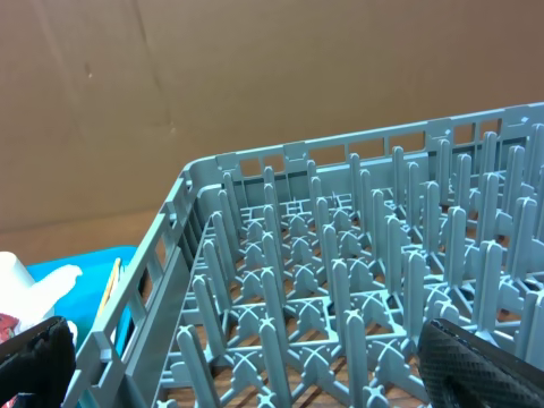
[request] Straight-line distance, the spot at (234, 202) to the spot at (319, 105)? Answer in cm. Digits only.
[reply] 21.3
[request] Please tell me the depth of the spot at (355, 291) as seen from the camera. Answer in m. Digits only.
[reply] 0.351
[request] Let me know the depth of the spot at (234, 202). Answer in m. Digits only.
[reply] 0.492
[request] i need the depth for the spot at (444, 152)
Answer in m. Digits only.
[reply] 0.477
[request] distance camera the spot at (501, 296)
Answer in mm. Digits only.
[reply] 304
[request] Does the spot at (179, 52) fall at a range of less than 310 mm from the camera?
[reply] No
